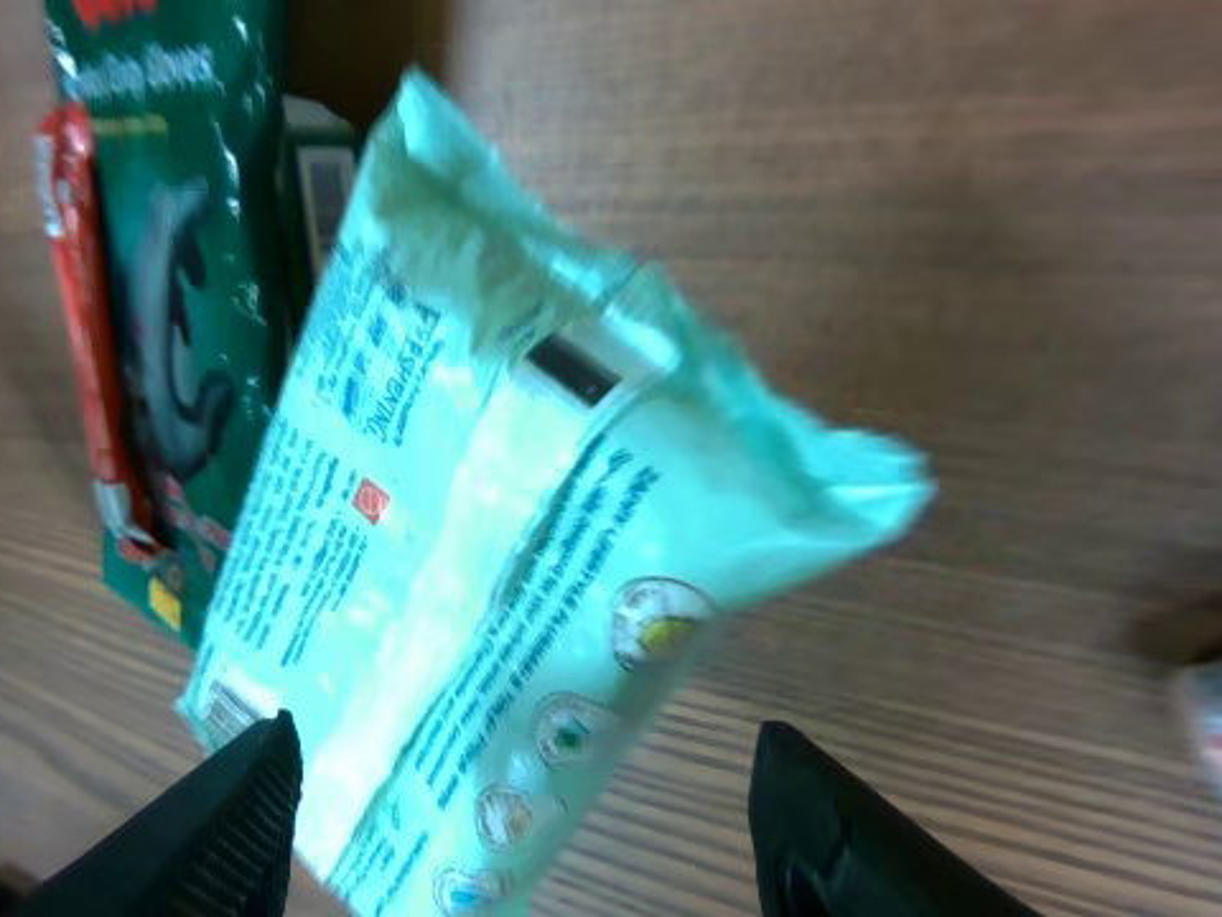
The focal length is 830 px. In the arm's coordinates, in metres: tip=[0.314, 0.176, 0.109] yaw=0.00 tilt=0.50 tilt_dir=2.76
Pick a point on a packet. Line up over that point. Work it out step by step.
Packet: at (546, 485)
Going straight down, the gripper lands at: (550, 727)
Error right in the picture ~ -0.001 m
Error up in the picture ~ 0.031 m
Picture right, in the arm's axes = (cos(yaw), sin(yaw)) = (cos(0.00), sin(0.00)) = (1.000, 0.000)
Picture up, in the arm's axes = (-sin(yaw), cos(yaw)) = (0.000, 1.000)
Move = error right * picture right + error up * picture up = -0.001 * (1.000, 0.000) + 0.031 * (0.000, 1.000) = (-0.001, 0.031) m
New position = tip + move = (0.314, 0.176) + (-0.001, 0.031) = (0.313, 0.207) m
Distance to move = sqrt((-0.001)**2 + 0.031**2) = 0.031 m
Already lined up (within 0.02 m)? 0.031 >= 0.02, so no
